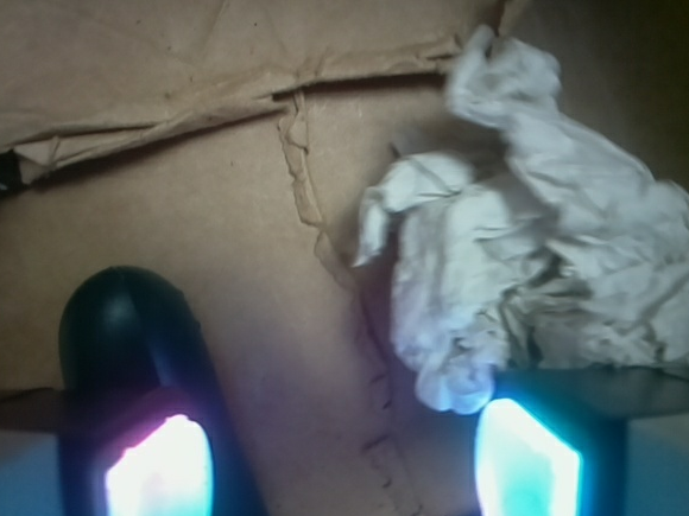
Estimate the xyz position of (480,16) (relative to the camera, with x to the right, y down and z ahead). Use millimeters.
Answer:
(29, -52, 83)

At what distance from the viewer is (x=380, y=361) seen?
0.093 metres

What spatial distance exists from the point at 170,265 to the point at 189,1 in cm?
5.6

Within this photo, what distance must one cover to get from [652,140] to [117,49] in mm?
124

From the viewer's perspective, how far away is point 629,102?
92mm

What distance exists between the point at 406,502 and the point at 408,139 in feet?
0.292

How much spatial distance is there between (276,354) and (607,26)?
11.0 centimetres

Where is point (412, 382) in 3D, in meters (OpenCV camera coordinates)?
(0.016, 0.030, 0.094)

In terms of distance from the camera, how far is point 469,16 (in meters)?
0.083

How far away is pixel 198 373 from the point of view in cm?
7.5

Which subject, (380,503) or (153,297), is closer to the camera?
(153,297)

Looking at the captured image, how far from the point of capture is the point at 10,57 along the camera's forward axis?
0.232 feet

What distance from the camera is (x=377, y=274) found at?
0.301 feet

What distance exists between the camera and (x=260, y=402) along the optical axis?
0.089 metres

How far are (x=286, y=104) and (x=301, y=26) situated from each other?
0.017m

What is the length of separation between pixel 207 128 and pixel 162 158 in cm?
1.1

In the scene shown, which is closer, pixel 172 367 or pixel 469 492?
pixel 172 367

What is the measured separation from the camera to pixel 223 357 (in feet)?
0.286

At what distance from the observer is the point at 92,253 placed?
0.080 metres

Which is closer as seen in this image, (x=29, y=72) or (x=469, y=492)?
(x=29, y=72)

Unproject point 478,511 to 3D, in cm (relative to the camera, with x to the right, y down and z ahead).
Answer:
(3.4, 6.5, 9.6)
